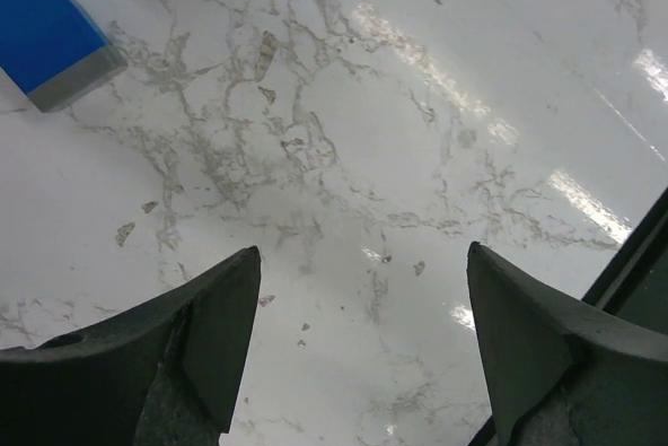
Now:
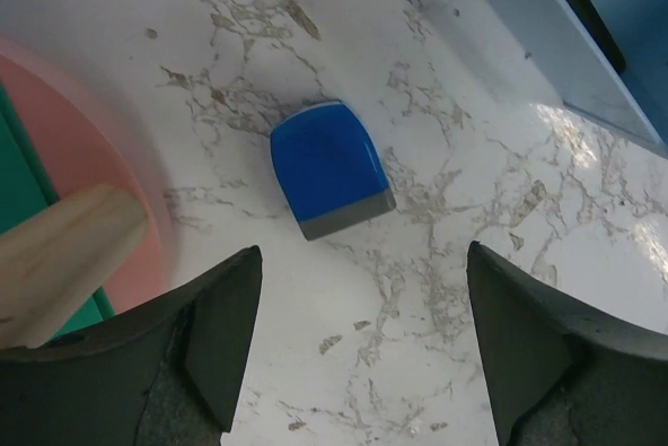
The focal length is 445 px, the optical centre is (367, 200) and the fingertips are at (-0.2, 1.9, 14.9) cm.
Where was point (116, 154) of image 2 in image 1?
out of view
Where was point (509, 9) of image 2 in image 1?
out of view
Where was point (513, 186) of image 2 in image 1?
[245, 41]
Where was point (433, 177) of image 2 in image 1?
[166, 44]
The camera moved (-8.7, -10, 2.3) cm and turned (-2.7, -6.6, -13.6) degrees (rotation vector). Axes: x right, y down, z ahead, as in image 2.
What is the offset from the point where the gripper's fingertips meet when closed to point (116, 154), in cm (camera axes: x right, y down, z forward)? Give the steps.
Same point in image 1: out of view, so can't triangulate
Estimated depth ≈ 16.5 cm
Right of the camera = (x - centre x) · depth / focal length = (116 - 367) · 16.5 / 445 = -9.3 cm
Down from the camera = (y - centre y) · depth / focal length = (154 - 200) · 16.5 / 445 = -1.7 cm
Offset = (right, down, depth) - fingertips = (-9.3, -1.7, 16.5) - (-0.2, 1.9, 14.9) = (-9.1, -3.6, 1.6) cm
If I closed now, would that point be between the fingertips? no
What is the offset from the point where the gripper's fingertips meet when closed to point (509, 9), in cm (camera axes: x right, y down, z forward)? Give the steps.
Same point in image 1: out of view, so can't triangulate
Estimated depth ≈ 17.5 cm
Right of the camera = (x - centre x) · depth / focal length = (509 - 367) · 17.5 / 445 = 5.6 cm
Down from the camera = (y - centre y) · depth / focal length = (9 - 200) · 17.5 / 445 = -7.5 cm
Offset = (right, down, depth) - fingertips = (5.6, -7.5, 17.5) - (-0.2, 1.9, 14.9) = (5.8, -9.4, 2.6) cm
If I closed now, would that point be between the fingertips? no
